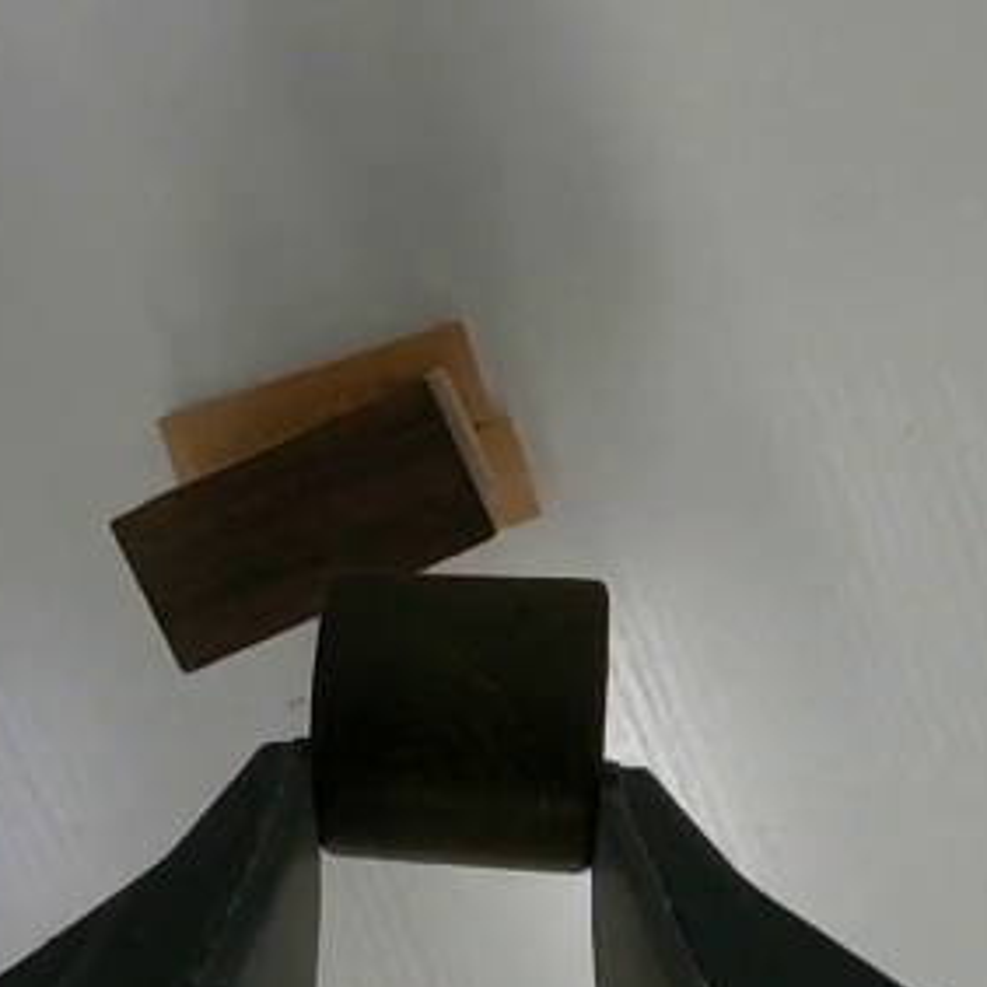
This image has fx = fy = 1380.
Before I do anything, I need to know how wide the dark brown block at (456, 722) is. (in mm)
It's about 31 mm across.
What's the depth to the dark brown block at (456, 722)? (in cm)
Roughly 14.6 cm from the viewpoint.
